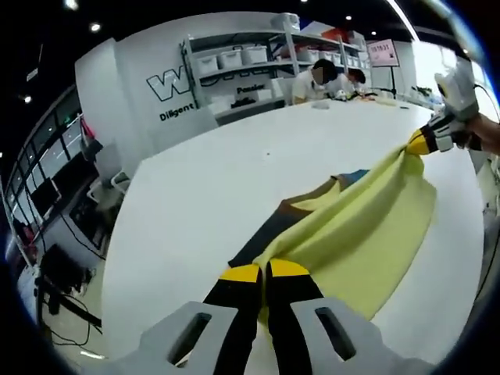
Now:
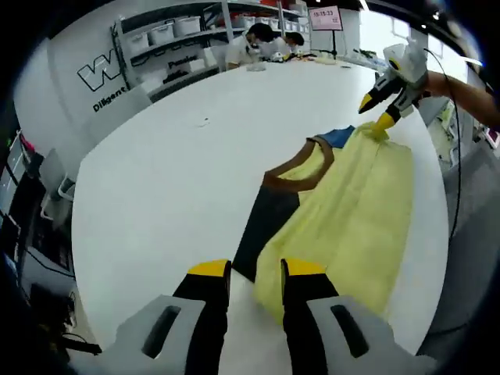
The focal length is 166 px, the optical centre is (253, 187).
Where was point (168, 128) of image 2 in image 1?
[231, 154]
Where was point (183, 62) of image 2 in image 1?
[251, 90]
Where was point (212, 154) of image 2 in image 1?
[268, 188]
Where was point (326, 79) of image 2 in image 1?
[385, 121]
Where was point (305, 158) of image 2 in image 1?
moved
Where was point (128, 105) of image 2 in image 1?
[194, 121]
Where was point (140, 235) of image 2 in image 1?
[182, 245]
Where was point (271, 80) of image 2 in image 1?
[334, 119]
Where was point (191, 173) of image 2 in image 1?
[246, 202]
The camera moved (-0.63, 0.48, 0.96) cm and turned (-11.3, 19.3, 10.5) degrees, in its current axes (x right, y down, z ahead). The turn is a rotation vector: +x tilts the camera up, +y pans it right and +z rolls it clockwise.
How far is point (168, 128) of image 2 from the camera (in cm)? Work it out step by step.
Match in image 1: (231, 154)
Lens distortion: too large to triangulate
Depth by eye ~ 41.1 cm
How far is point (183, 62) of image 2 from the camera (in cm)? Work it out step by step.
Match in image 1: (251, 90)
Lens distortion: too large to triangulate
Depth by eye ~ 190.3 cm
